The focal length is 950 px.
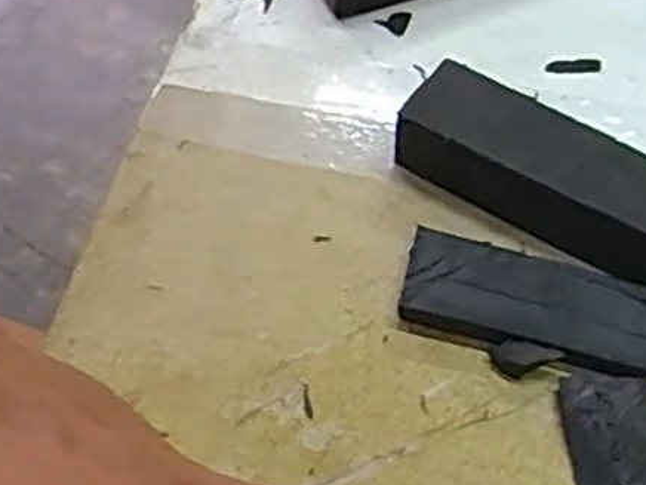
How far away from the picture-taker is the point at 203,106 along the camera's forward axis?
0.876 feet

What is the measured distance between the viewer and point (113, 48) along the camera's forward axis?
121.7cm

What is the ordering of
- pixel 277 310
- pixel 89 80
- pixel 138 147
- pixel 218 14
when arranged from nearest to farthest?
pixel 277 310 < pixel 138 147 < pixel 218 14 < pixel 89 80

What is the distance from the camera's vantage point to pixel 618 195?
22.1cm

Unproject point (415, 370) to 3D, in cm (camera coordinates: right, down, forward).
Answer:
(2.1, 3.0, 22.1)

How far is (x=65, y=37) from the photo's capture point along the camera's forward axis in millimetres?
1236

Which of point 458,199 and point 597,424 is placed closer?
point 597,424

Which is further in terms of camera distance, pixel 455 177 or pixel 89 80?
pixel 89 80

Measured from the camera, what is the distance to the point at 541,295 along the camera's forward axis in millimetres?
221

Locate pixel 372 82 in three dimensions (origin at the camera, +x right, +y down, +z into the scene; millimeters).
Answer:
(14, -46, 274)

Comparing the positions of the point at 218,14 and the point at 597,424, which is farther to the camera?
the point at 218,14

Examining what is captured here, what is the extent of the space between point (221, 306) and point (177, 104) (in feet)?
0.218

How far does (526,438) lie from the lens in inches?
8.32

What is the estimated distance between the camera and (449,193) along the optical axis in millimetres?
248

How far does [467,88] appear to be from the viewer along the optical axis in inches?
9.57

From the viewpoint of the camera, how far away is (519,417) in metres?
0.214

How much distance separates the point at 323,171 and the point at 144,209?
0.156 ft

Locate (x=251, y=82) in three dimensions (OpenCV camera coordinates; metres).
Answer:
(-0.021, -0.046, 0.273)

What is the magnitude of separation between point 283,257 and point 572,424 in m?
0.080

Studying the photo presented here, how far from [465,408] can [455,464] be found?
1.4 centimetres

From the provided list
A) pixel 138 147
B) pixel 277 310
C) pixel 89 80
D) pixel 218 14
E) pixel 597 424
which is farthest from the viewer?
pixel 89 80
